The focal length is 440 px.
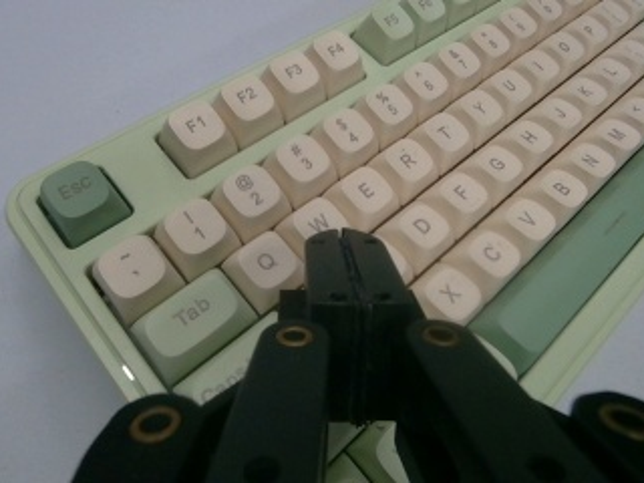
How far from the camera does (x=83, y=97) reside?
0.575ft

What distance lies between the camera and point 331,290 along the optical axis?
3.16 inches

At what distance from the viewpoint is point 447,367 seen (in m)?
0.063

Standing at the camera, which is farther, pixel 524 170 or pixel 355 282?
pixel 524 170

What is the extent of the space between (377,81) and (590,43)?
0.314 feet

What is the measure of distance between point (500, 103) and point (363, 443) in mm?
126

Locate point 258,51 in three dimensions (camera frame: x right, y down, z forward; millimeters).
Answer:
(-30, -88, 201)

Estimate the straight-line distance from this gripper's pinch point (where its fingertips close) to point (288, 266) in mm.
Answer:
12

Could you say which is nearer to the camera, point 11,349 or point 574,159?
point 11,349

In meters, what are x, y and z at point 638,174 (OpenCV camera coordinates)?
(0.106, -0.023, 0.153)

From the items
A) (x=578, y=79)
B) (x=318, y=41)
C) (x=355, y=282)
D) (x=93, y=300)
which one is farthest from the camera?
(x=578, y=79)

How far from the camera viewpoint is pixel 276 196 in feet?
0.405

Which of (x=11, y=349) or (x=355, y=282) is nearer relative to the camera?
(x=355, y=282)

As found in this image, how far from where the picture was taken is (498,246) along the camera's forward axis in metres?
0.130

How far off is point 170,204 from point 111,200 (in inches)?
0.63

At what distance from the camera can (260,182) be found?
124mm

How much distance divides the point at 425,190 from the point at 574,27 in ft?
0.364

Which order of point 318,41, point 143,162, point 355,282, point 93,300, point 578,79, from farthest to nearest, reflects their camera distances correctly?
point 578,79 → point 318,41 → point 143,162 → point 93,300 → point 355,282

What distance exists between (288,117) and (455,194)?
2.31 inches

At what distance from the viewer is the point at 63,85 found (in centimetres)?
17.7

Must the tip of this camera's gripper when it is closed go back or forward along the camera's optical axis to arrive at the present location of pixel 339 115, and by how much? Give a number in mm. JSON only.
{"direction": "forward", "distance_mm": 26}

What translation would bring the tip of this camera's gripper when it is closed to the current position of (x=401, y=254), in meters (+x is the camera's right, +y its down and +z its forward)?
(0.020, -0.004, 0.011)

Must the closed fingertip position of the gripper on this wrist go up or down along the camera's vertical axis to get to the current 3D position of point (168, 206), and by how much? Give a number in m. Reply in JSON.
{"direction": "up", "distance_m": 0.018}

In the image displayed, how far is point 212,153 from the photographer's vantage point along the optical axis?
0.129 m

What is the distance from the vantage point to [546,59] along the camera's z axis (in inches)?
6.83

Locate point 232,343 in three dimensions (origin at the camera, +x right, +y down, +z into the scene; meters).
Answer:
(-0.023, 0.026, 0.110)
